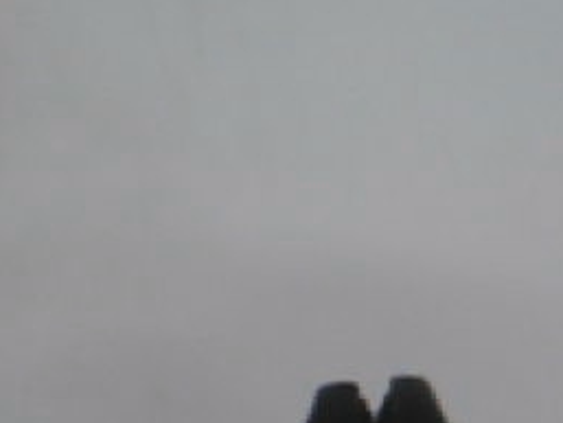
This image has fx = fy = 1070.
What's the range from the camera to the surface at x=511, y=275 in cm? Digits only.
18.9
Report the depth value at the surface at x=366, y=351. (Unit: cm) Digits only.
19.0
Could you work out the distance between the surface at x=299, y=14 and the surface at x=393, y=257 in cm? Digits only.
5.0
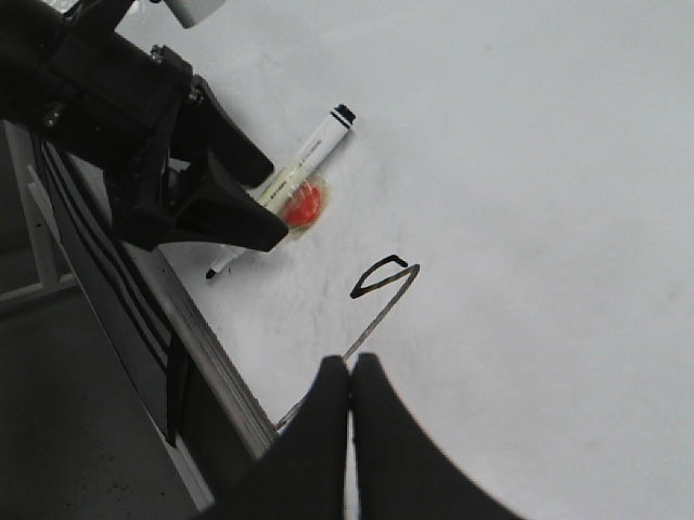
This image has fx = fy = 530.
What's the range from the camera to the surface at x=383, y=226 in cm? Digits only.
31.8
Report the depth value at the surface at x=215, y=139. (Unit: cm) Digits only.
33.6
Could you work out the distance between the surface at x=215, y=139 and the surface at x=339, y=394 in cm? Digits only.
27.6
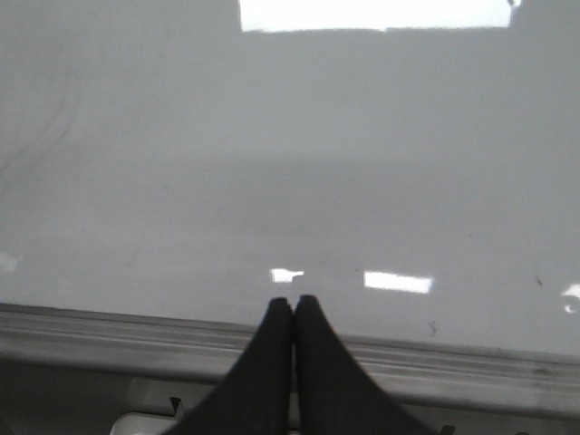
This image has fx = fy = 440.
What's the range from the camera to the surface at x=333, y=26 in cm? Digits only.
17.1
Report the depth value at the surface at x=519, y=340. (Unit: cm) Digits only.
15.5
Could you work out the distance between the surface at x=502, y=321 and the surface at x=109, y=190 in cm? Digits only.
15.3
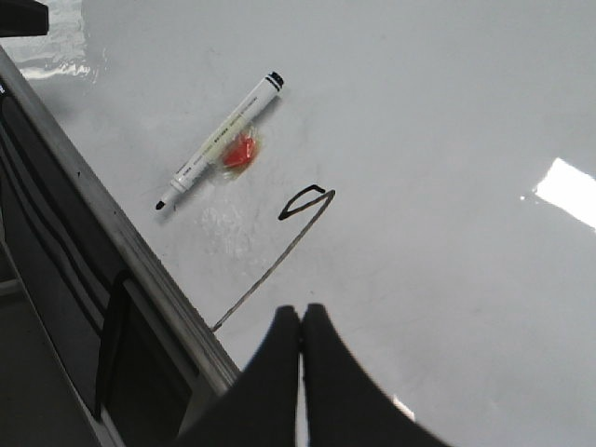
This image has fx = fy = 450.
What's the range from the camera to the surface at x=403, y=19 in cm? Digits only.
36.3
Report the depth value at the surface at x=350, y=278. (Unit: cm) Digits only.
30.0
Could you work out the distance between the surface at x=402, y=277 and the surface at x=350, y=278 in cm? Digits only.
3.4
